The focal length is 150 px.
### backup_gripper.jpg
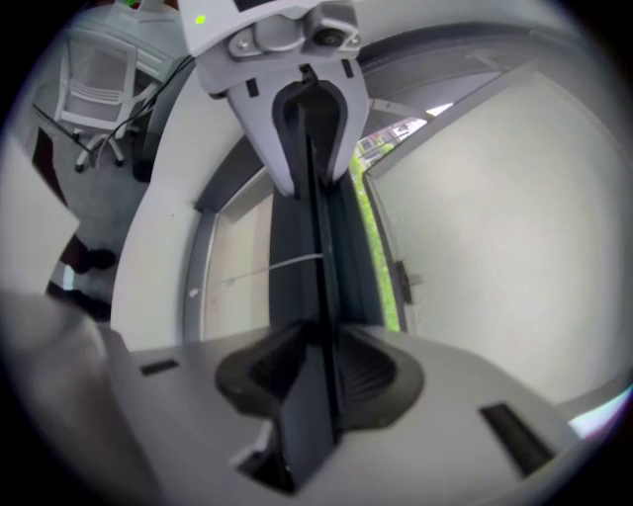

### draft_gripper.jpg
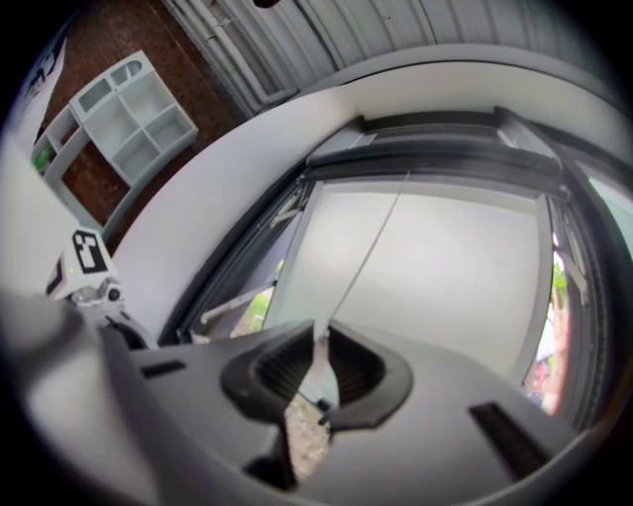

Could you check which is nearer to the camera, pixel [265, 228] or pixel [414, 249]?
pixel [414, 249]
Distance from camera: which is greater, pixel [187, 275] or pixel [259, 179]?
pixel [259, 179]
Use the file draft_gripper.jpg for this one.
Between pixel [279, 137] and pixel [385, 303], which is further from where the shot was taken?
pixel [279, 137]
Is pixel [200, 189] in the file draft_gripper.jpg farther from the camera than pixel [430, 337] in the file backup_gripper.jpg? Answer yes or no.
Yes.
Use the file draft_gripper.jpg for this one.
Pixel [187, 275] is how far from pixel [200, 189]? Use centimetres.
27.1
